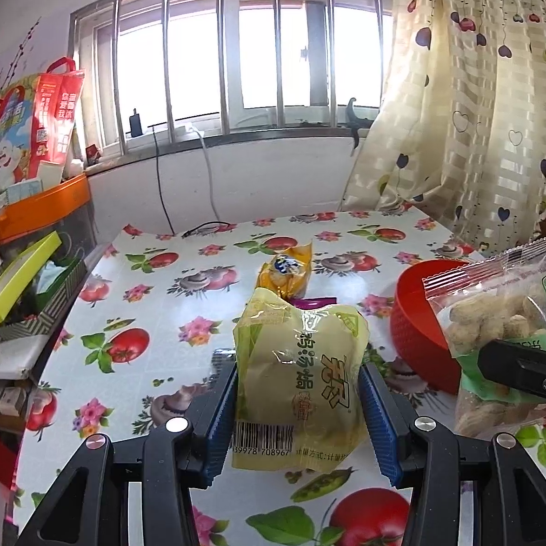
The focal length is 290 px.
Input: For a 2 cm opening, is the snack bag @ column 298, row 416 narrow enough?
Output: No
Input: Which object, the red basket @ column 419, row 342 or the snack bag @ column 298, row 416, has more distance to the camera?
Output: The red basket lies farther out.
